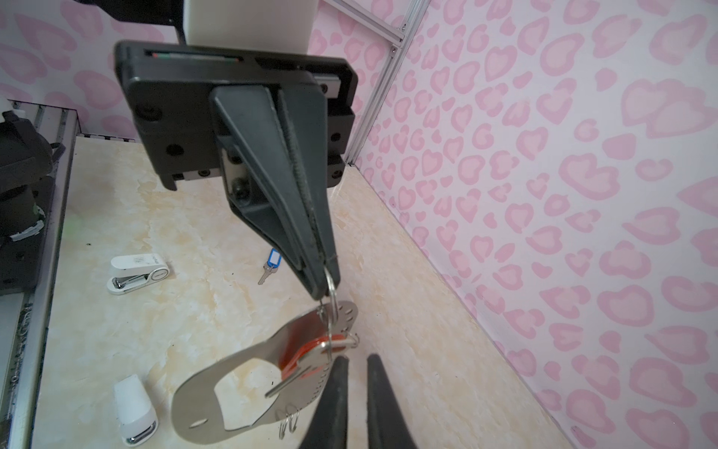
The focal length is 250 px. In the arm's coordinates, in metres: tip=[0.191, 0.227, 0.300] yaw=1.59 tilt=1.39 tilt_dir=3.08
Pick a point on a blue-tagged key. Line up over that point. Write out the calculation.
Blue-tagged key: pixel (270, 270)
Where the gripper would land: below the image
Offset right in the image ≈ -0.041 m
Offset up in the image ≈ 0.277 m
Image right, in the arm's axes = (cos(yaw), sin(yaw)) = (cos(1.59), sin(1.59)) = (-0.019, 1.000)
Image up, in the arm's axes = (-sin(yaw), cos(yaw)) = (-1.000, -0.019)
Move = offset right · image right + offset up · image up = -0.041 · (-0.019, 1.000) + 0.277 · (-1.000, -0.019) = (-0.276, -0.046) m
Goal = tip + move = (0.191, 0.227) + (-0.276, -0.046) = (-0.085, 0.181) m
Distance to move = √((-0.276)² + (-0.046)²) = 0.280 m
Lined up already (within 0.02 m)? 0.280 ≥ 0.02, so no
